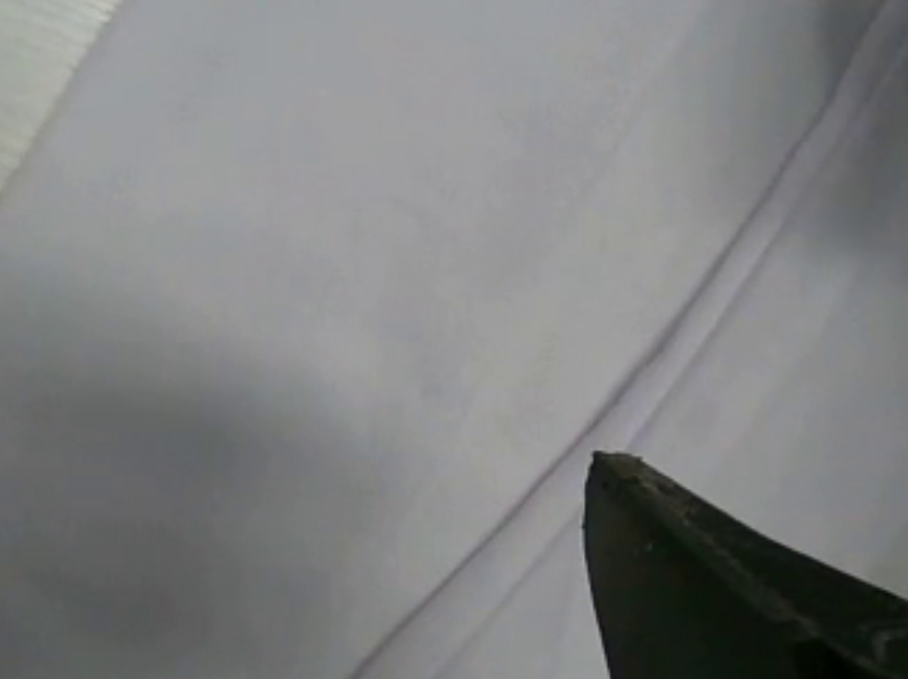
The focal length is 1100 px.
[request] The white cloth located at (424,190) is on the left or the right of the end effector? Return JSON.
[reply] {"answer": "right"}
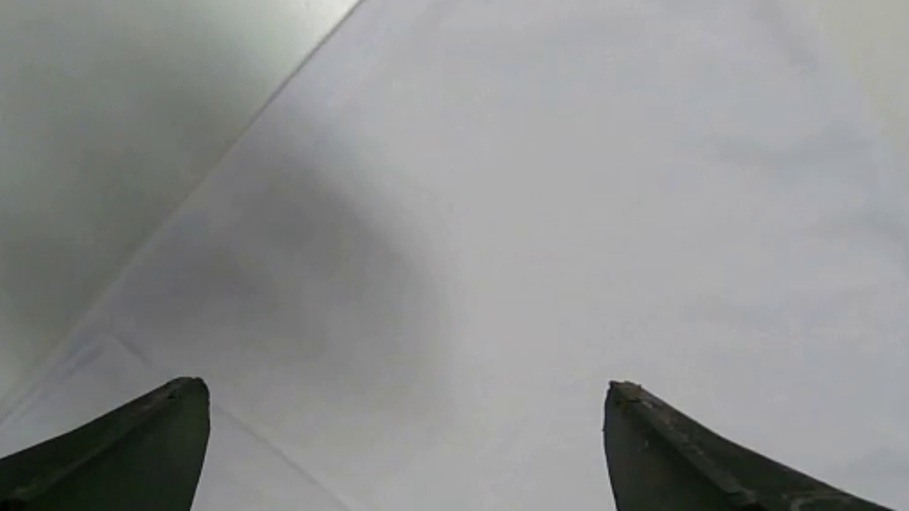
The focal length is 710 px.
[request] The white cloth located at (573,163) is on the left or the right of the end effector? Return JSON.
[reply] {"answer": "right"}
